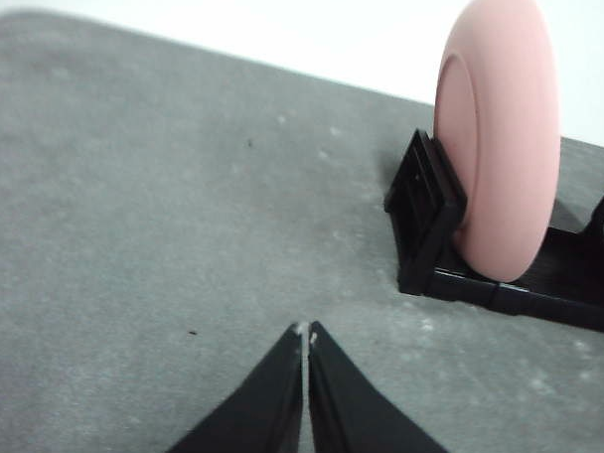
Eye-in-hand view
### Going by depth from the camera, is the point at (x=417, y=5) the nearer one relative to the point at (x=219, y=349)?
No.

### I want the one farther from the camera, the point at (x=340, y=177) or the point at (x=354, y=73).
The point at (x=354, y=73).

### Is the point at (x=389, y=42) further away from the camera than the point at (x=278, y=118)?
Yes.

### Depth to the point at (x=68, y=299), please.
Approx. 25.0 centimetres.

